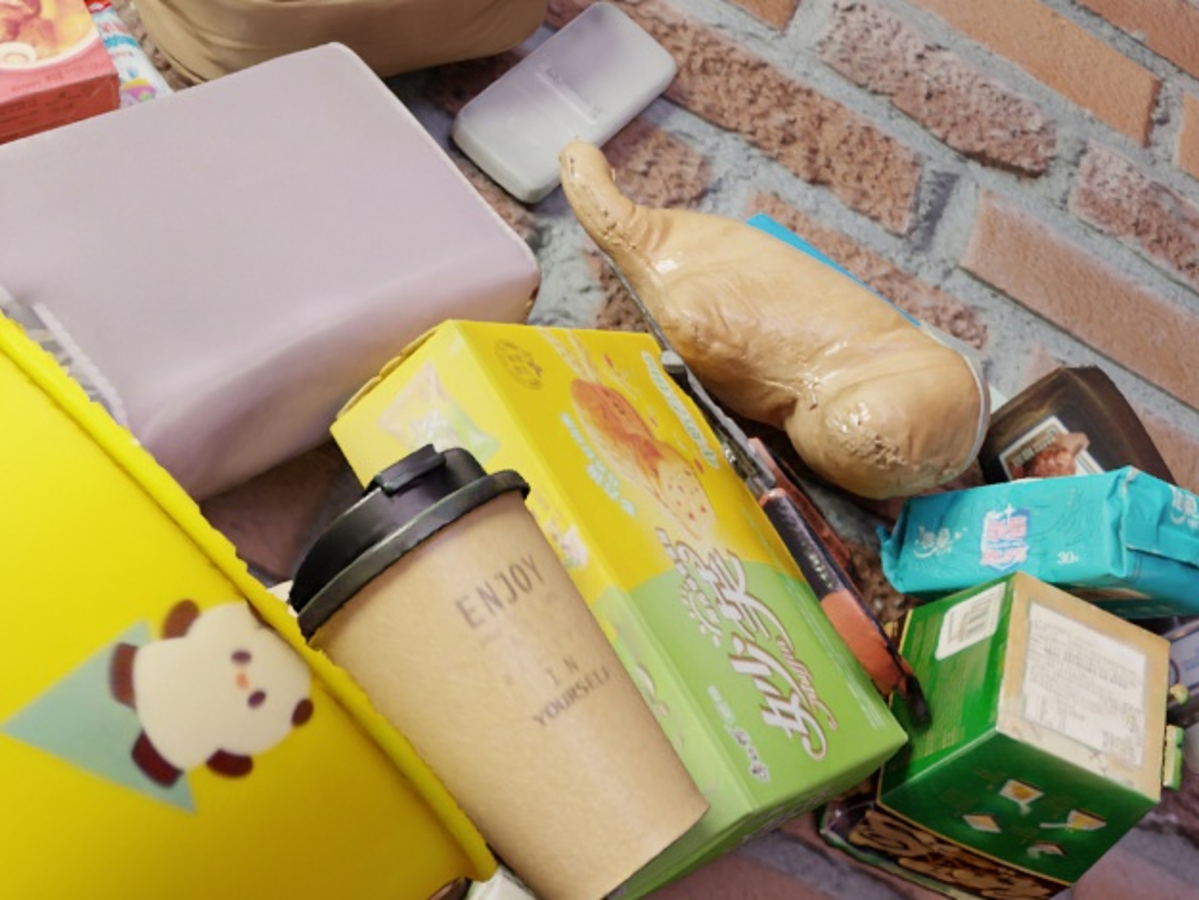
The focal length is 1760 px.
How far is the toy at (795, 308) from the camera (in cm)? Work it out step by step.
Opposite edges: (560, 177), (973, 464)
Real size parallel to the image plane ≈ 22.5 cm
Size in the image = √((973 - 560)² + (464 - 177)²) = 503 px
Depth = focal length × real size / size in the image = 1760 × 22.5 / 503 = 78.7 cm
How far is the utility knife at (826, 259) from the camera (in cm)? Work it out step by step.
Opposite edges: (761, 214), (1007, 399)
Real size parallel to the image plane ≈ 15.3 cm
Size in the image = √((1007 - 761)² + (399 - 214)²) = 308 px
Depth = focal length × real size / size in the image = 1760 × 15.3 / 308 = 87.4 cm
